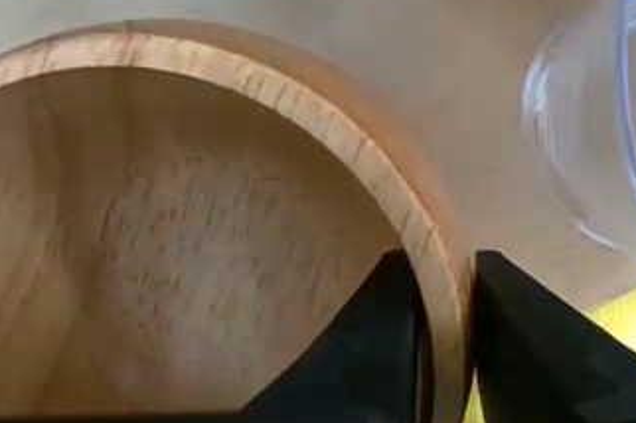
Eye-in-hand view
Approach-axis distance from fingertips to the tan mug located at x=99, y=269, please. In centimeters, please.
1.8 centimeters.

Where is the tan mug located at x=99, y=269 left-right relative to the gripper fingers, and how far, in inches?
Left: 2.7 inches.

